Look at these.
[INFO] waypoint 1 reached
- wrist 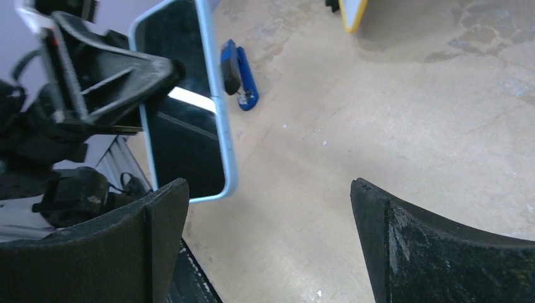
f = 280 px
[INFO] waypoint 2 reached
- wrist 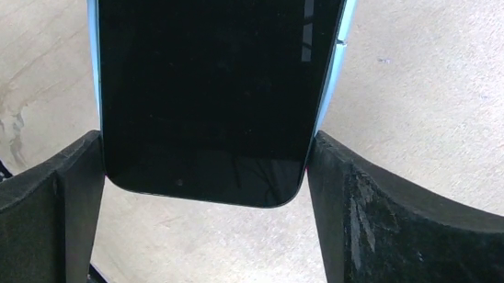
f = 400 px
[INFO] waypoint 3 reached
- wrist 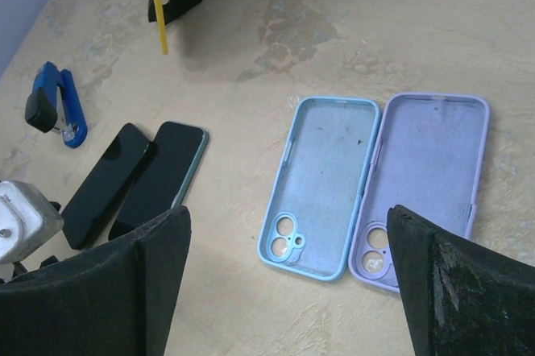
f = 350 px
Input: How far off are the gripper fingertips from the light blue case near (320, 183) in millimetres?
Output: 145
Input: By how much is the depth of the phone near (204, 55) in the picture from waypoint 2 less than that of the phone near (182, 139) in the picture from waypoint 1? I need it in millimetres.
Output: 79
